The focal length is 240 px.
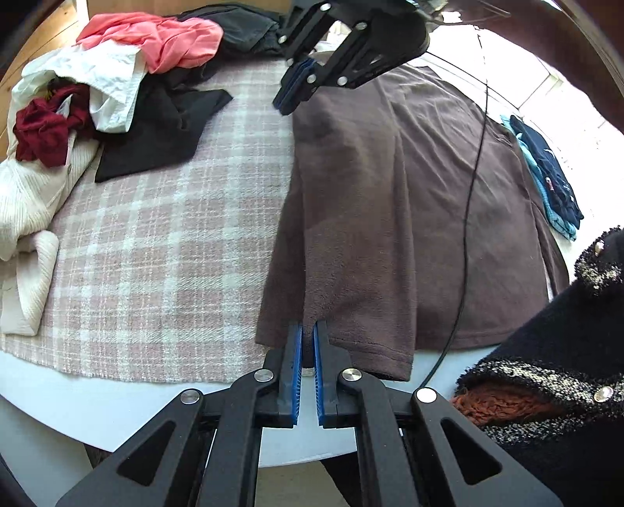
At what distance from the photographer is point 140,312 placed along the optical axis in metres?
0.136

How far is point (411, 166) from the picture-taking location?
22.2cm

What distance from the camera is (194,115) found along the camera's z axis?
7.32 inches

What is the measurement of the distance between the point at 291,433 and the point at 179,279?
0.429ft

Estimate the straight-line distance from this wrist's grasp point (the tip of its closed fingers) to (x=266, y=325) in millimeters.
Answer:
31

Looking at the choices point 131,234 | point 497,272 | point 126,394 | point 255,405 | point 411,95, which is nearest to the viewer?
point 255,405

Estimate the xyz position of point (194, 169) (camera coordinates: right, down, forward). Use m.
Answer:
(-0.099, -0.082, 0.180)

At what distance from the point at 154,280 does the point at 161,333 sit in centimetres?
3.8

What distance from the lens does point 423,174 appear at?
0.730ft

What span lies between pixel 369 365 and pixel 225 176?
17.9 centimetres

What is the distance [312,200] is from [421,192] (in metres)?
0.122

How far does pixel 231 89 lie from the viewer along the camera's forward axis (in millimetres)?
224

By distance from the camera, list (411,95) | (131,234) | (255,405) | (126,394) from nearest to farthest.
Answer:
(255,405), (126,394), (131,234), (411,95)

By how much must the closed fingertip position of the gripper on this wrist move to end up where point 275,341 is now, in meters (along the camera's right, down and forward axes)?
(-0.020, 0.014, 0.013)

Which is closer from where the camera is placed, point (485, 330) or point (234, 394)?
point (234, 394)

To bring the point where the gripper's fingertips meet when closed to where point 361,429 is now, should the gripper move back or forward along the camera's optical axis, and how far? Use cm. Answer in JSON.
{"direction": "back", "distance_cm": 7.0}

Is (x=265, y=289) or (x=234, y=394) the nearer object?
(x=234, y=394)

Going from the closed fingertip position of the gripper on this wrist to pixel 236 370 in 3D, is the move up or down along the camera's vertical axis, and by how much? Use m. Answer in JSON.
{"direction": "down", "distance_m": 0.034}

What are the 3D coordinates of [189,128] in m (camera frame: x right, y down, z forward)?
(-0.113, -0.129, 0.181)

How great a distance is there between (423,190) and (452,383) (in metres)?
0.188

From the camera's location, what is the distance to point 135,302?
0.137 metres

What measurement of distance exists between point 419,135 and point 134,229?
322 millimetres

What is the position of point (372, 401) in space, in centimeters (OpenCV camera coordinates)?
(2.0, 4.3, 6.4)

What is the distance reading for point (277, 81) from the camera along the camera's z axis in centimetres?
24.1

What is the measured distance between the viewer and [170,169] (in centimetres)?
17.5

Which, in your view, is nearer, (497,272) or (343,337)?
(343,337)

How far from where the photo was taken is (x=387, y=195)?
0.586 feet
